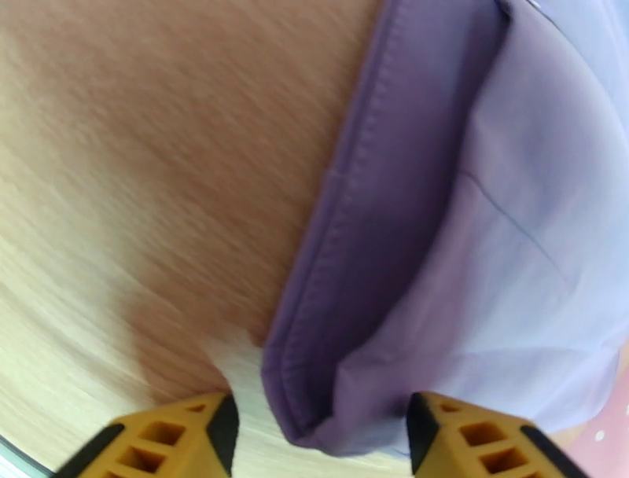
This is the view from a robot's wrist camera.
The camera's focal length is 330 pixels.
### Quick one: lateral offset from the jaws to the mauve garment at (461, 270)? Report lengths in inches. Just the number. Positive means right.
1.6

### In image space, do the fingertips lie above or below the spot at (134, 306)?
below

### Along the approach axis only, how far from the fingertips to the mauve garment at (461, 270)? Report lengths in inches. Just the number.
0.8

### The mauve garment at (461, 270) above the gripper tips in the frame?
yes

